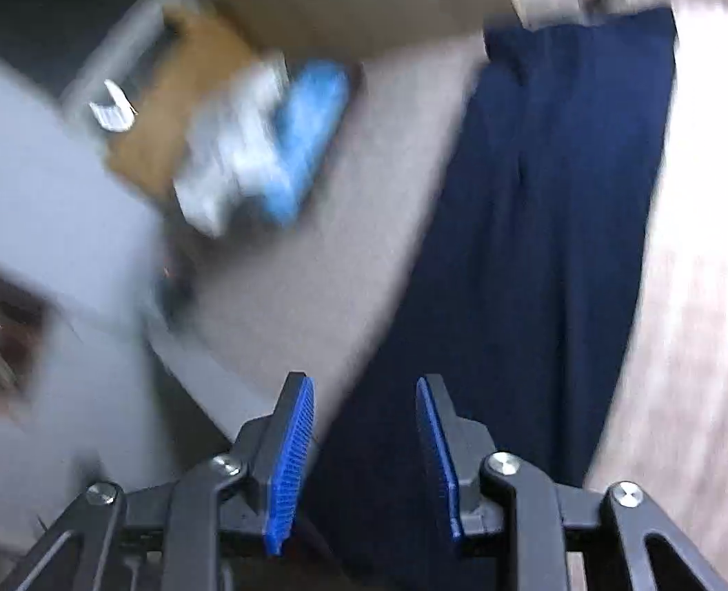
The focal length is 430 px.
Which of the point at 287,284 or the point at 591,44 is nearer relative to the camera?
the point at 591,44

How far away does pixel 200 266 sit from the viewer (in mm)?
764

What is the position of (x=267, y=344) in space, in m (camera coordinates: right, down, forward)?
(-0.123, 0.063, 0.533)

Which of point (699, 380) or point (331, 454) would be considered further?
point (331, 454)

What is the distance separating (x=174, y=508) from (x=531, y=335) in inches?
11.69

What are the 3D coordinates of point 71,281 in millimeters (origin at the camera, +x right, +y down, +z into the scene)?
(-567, -22, 683)

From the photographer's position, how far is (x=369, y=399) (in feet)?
1.282

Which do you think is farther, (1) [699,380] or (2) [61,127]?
(2) [61,127]

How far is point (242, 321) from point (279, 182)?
0.204 m

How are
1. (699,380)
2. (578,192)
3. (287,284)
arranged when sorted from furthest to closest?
(287,284), (578,192), (699,380)

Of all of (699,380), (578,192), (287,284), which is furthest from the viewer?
(287,284)

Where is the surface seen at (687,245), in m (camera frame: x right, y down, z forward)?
(0.254, -0.036, 0.260)

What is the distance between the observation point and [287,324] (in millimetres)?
521

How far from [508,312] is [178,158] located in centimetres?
71.1

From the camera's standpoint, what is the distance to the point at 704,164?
264 millimetres

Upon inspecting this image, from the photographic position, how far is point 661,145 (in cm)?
29.6

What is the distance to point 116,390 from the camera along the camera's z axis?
0.776 m

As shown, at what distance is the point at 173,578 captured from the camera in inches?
2.04

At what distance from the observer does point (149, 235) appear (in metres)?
0.777

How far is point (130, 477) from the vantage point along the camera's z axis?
81.6 cm

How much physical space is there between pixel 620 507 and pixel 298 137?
57.7cm

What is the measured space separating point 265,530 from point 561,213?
338mm
